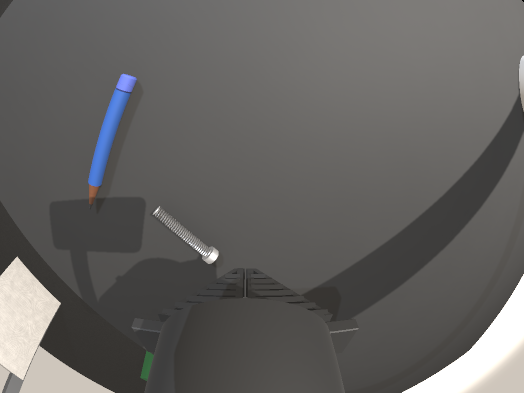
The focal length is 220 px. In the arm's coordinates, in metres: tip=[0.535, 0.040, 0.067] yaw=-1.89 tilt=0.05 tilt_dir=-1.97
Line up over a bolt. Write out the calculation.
Bolt: pixel (186, 235)
Spot straight below the gripper: (242, 233)
Gap right in the picture ≈ -0.040 m
Gap up in the picture ≈ 0.006 m
Picture right, in the arm's axes = (cos(yaw), sin(yaw)) = (cos(-1.89), sin(-1.89)) = (-0.314, -0.949)
Picture up, in the arm's axes = (-sin(yaw), cos(yaw)) = (0.949, -0.314)
Move = gap right × picture right + gap up × picture up = -0.040 × (-0.314, -0.949) + 0.006 × (0.949, -0.314) = (0.018, 0.036) m
Goal = tip + move = (0.535, 0.040) + (0.018, 0.036) = (0.553, 0.076) m
Length of the move = √(0.018² + 0.036²) = 0.040 m
Lined up to begin with (within 0.02 m)? 0.040 ≥ 0.02, so no
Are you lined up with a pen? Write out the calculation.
Pen: pixel (109, 133)
Spot straight below the gripper: (242, 233)
Gap right in the picture ≈ -0.081 m
Gap up in the picture ≈ 0.082 m
Picture right, in the arm's axes = (cos(yaw), sin(yaw)) = (cos(-1.89), sin(-1.89)) = (-0.314, -0.949)
Picture up, in the arm's axes = (-sin(yaw), cos(yaw)) = (0.949, -0.314)
Move = gap right × picture right + gap up × picture up = -0.081 × (-0.314, -0.949) + 0.082 × (0.949, -0.314) = (0.103, 0.051) m
Goal = tip + move = (0.535, 0.040) + (0.103, 0.051) = (0.638, 0.091) m
Length of the move = √(0.103² + 0.051²) = 0.115 m
Lined up (within 0.02 m)? 0.115 ≥ 0.02, so no
